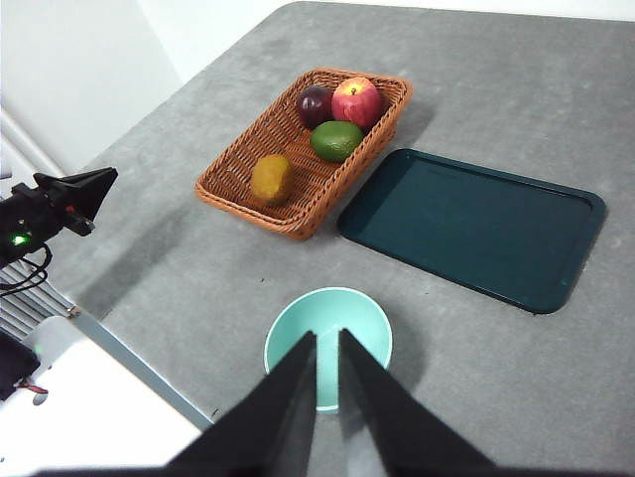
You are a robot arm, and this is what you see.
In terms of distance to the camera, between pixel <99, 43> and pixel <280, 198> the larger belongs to pixel <99, 43>.
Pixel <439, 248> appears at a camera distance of 500 mm.
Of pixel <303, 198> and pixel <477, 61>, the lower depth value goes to pixel <303, 198>.
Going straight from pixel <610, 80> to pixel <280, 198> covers 468 mm.
